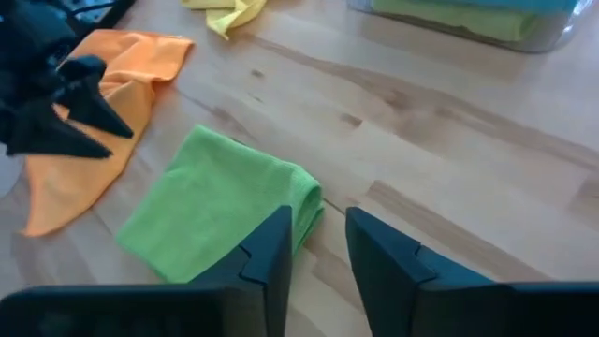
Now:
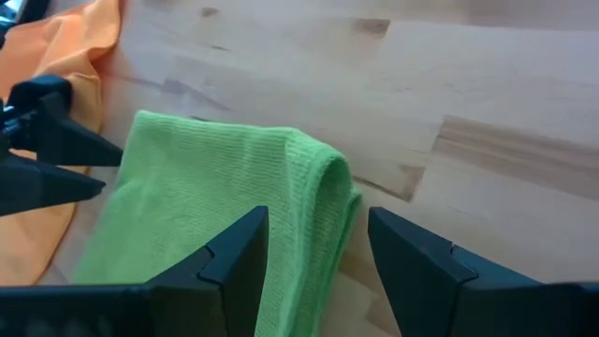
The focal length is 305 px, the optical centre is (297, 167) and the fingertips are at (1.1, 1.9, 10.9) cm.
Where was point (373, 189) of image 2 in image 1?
[330, 206]
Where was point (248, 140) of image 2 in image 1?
[271, 164]
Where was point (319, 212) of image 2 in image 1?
[301, 213]
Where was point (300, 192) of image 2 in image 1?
[295, 200]
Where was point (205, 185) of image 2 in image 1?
[236, 183]
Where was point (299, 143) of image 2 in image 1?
[299, 174]
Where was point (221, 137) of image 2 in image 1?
[254, 158]
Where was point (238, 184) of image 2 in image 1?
[258, 187]
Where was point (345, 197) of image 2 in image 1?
[316, 207]
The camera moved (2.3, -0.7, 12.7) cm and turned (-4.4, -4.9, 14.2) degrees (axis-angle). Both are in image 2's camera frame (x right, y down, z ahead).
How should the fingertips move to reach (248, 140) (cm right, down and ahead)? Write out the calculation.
Same point in image 1: (271, 164)
Lens distortion: small
With the camera's turn undone = (271, 164) rotated by (4.4, 4.9, -14.2) degrees = (294, 144)
Disparity in x = 294 − 248 = 46 px
Pixels from centre = 294 − 297 = -3 px
Depth = (focal length × move right − pixels from centre × move ahead) ÷ disparity = (305 × 2.3 − (-3) × 12.7) ÷ 46 = (701.5 − (-38.1)) ÷ 46 = 739.6 ÷ 46 = 16.1 cm
Right of the camera = (x − centre x) × depth ÷ focal length = (248 − 297) × 16.1 ÷ 305 = -2.6 cm
Down from the camera = (y − centre y) × depth ÷ focal length = (140 − 167) × 16.1 ÷ 305 = -1.4 cm
From the fingertips = (right, down, depth) − fingertips = (-2.6, -1.4, 16.1) − (1.1, 1.9, 10.9) = (-3.7, -3.3, 5.2) cm
Is that point where the fingertips would close? no
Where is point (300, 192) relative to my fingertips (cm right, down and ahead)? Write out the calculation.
Same point in image 1: (295, 200)
Lens distortion: small
With the camera's turn undone = (295, 200) rotated by (4.4, 4.9, -14.2) degrees = (326, 173)
Disparity in x = 326 − 300 = 26 px
Pixels from centre = 326 − 297 = 29 px
Depth = (focal length × move right − pixels from centre × move ahead) ÷ disparity = (305 × 2.3 − 29 × 12.7) ÷ 26 = (701.5 − 368.3) ÷ 26 = 333.2 ÷ 26 = 12.8 cm
Right of the camera = (x − centre x) × depth ÷ focal length = (300 − 297) × 12.8 ÷ 305 = 0.1 cm
Down from the camera = (y − centre y) × depth ÷ focal length = (192 − 167) × 12.8 ÷ 305 = 1.0 cm
From the fingertips = (right, down, depth) − fingertips = (0.1, 1.0, 12.8) − (1.1, 1.9, 10.9) = (-1.0, -0.9, 1.9) cm
Is that point where the fingertips would close? no
